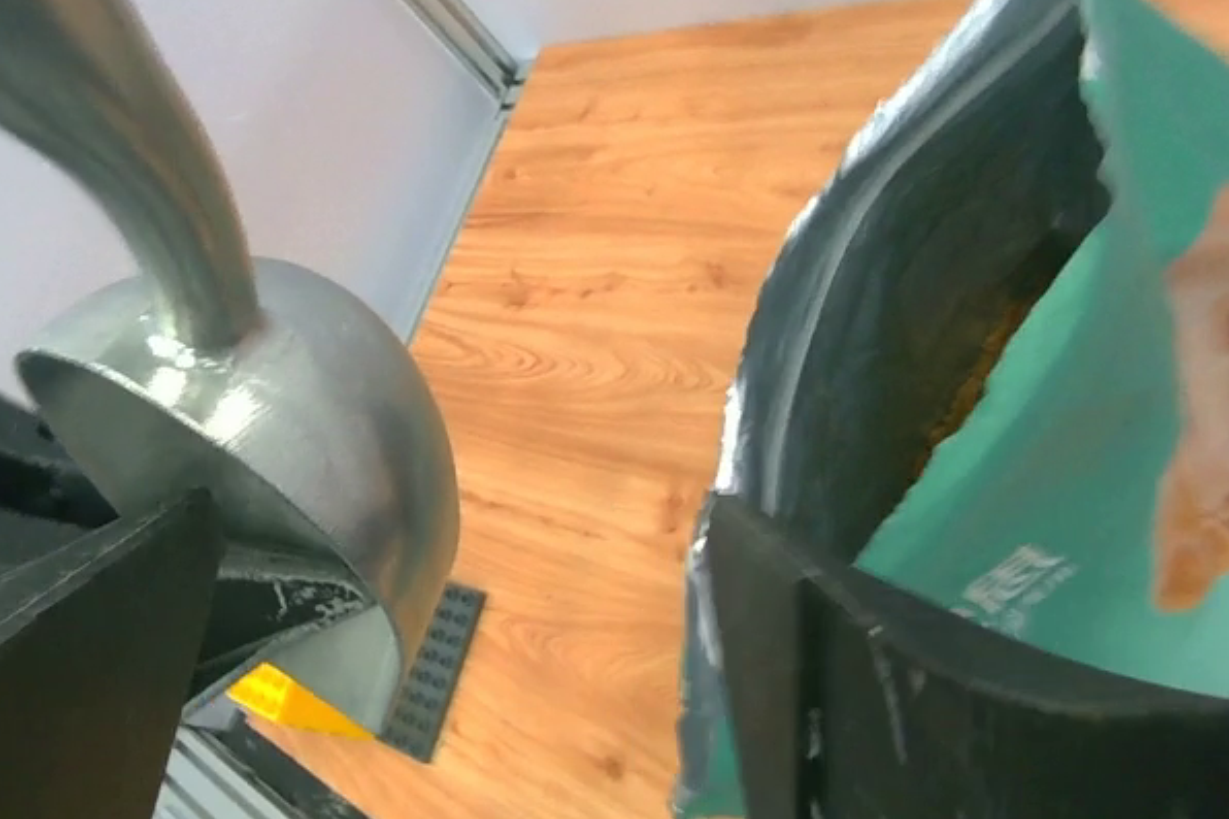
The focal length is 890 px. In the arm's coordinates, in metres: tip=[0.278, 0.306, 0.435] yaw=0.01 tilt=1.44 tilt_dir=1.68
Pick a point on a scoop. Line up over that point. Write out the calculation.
Scoop: pixel (219, 378)
Where the gripper would land: (450, 512)
Error right in the picture ≈ -0.002 m
Error up in the picture ≈ 0.004 m
Picture right, in the arm's axes = (cos(yaw), sin(yaw)) = (cos(0.01), sin(0.01)) = (1.000, 0.010)
Picture up, in the arm's axes = (-sin(yaw), cos(yaw)) = (-0.010, 1.000)
Move = error right × picture right + error up × picture up = -0.002 × (1.000, 0.010) + 0.004 × (-0.010, 1.000) = (-0.002, 0.004) m
Goal = tip + move = (0.278, 0.306) + (-0.002, 0.004) = (0.276, 0.310) m
Distance to move = √((-0.002)² + 0.004²) = 0.004 m
Lined up before moving (within 0.02 m)? 0.004 < 0.02, so yes
